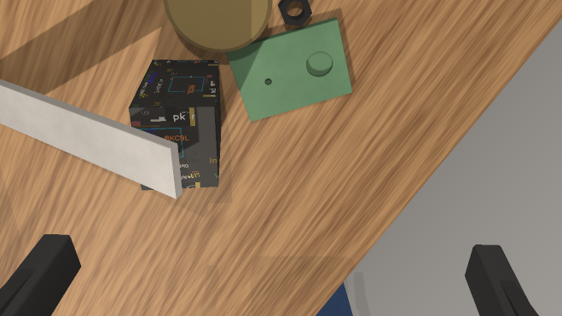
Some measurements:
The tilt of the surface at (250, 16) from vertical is 90°.
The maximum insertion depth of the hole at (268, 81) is 5 millimetres.
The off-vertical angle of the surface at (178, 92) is 0°.
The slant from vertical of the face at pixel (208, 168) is 90°.
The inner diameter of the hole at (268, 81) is 7 millimetres.
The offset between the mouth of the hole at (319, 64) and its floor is 5 millimetres.
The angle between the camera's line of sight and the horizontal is 56°.
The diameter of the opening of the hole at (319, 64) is 26 millimetres.
